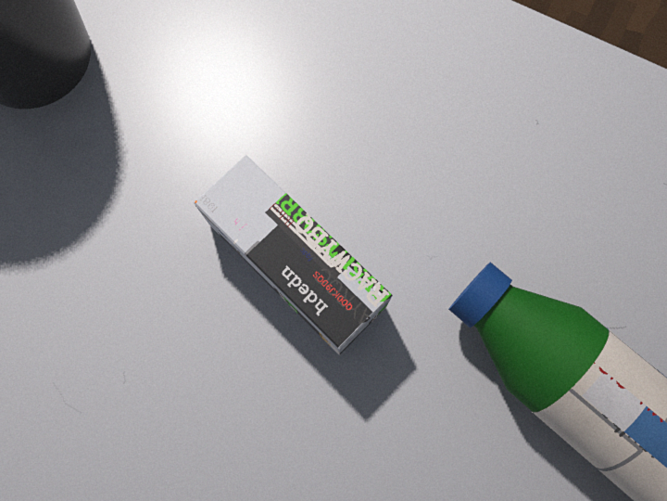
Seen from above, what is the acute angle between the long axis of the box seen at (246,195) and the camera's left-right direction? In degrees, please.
45°.
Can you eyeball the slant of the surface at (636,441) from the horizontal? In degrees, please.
26°.
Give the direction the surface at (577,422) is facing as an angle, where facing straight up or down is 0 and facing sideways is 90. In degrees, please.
51°.
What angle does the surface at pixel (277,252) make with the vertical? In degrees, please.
90°.
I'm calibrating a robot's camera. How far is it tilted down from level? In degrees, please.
76°.
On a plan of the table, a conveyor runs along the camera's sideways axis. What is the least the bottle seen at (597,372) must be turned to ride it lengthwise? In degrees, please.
42°.
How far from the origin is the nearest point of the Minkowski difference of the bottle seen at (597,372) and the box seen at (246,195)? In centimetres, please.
2.8 cm.
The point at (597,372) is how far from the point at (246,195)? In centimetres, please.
17.2 cm.
